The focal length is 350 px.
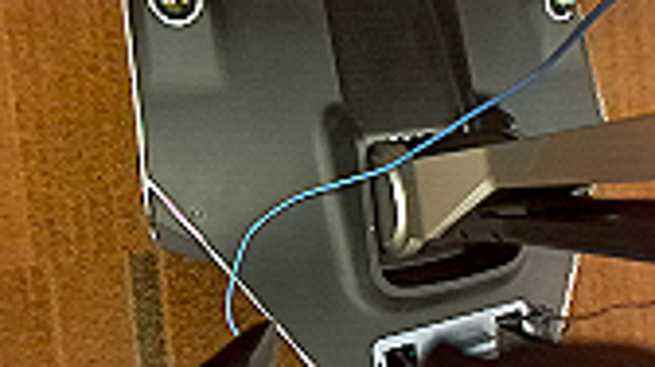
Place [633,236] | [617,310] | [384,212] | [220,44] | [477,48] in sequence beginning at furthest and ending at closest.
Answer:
1. [617,310]
2. [477,48]
3. [220,44]
4. [384,212]
5. [633,236]

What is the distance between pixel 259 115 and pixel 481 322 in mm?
371

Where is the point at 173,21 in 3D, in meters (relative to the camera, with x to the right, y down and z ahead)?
(-0.168, -0.177, 0.385)

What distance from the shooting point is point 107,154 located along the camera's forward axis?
610mm

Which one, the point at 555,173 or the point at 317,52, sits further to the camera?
the point at 317,52

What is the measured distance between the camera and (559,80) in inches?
20.47

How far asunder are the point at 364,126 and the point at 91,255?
51.7 centimetres

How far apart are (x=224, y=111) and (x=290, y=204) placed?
0.128 meters

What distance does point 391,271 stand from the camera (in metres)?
0.424

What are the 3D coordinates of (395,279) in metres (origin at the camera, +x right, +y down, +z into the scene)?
(0.079, 0.110, 0.407)

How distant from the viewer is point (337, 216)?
15.82 inches

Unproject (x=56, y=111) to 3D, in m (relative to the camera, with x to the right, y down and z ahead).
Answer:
(-0.453, -0.121, 0.592)

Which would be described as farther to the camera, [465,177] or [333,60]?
[333,60]

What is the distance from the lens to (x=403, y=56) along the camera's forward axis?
486 millimetres

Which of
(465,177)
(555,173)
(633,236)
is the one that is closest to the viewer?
(633,236)

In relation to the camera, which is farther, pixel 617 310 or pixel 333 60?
pixel 617 310

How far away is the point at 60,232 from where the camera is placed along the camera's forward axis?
0.595 meters

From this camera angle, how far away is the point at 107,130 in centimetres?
61.0

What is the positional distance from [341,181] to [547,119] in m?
0.343

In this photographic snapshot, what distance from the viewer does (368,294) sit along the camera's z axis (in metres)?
0.406

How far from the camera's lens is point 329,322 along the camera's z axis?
1.300ft

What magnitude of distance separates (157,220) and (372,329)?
0.266 metres

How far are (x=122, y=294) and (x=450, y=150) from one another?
1.959 ft
